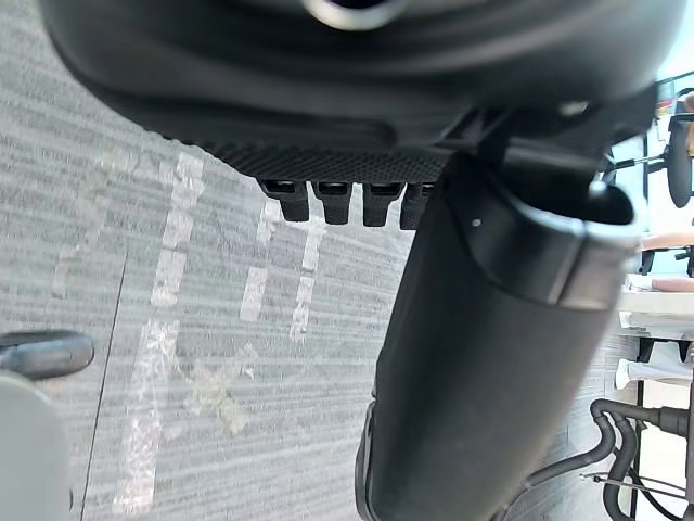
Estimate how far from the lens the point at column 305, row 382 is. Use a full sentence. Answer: The point at column 305, row 382 sits 72.7 cm from the camera.
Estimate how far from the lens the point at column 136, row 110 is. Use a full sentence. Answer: The point at column 136, row 110 sits 4.7 cm from the camera.
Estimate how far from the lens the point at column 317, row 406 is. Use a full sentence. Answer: The point at column 317, row 406 sits 74.4 cm from the camera.
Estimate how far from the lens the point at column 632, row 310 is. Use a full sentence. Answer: The point at column 632, row 310 sits 85.0 cm from the camera.
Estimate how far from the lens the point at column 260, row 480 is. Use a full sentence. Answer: The point at column 260, row 480 sits 65.3 cm from the camera.
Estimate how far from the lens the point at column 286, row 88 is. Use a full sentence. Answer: The point at column 286, row 88 sits 4.3 cm from the camera.
